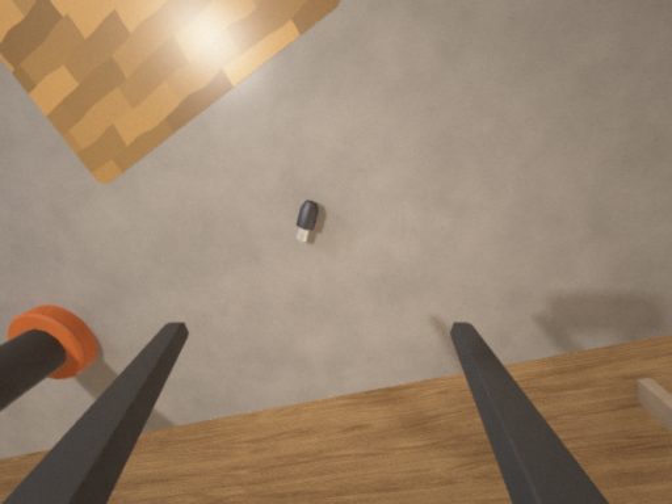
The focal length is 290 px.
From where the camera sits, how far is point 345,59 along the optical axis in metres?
0.22

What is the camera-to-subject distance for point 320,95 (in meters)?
0.23

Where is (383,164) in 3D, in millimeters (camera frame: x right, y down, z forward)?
(40, -74, 245)

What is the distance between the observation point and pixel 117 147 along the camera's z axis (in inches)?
10.37

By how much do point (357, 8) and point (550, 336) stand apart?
330mm

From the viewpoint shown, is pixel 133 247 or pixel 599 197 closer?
pixel 599 197

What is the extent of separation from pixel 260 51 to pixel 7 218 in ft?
1.03

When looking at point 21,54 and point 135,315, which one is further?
point 135,315

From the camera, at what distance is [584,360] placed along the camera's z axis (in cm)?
115.4

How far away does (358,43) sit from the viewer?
0.22 m

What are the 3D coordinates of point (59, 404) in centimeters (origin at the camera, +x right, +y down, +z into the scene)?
(-36.6, 20.3, 38.5)

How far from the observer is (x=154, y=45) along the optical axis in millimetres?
233

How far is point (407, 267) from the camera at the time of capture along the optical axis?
0.27 meters

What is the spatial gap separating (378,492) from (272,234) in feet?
5.95

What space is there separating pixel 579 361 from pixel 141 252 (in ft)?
4.97

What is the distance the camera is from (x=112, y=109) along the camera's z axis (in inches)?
9.95

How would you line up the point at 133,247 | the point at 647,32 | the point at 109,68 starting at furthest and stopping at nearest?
the point at 133,247, the point at 109,68, the point at 647,32

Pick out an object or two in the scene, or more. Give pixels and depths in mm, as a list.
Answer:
- plug (306, 219): 251 mm
